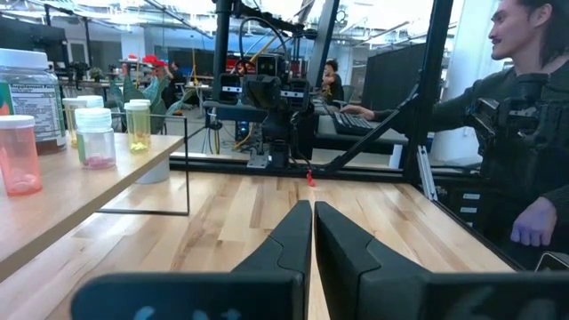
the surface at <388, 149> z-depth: 0.78 metres
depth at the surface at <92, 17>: 3.14 metres
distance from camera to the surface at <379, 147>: 0.78 metres
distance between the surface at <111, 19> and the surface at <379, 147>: 3.56 metres
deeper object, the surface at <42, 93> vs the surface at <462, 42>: The surface at <462, 42>
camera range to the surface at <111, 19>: 3.13 metres
